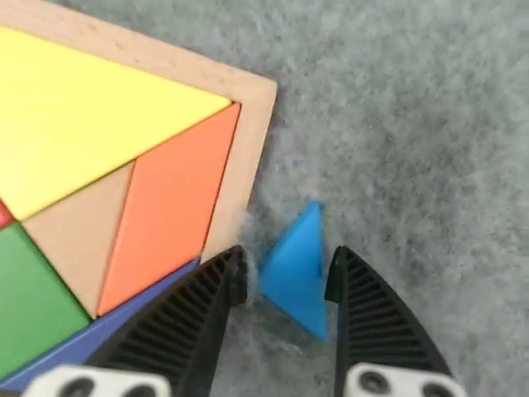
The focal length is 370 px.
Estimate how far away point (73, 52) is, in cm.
10.6
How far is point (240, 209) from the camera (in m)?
0.121
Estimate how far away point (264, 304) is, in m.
0.134
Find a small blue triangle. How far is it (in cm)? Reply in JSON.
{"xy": [293, 265], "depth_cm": 12.5}
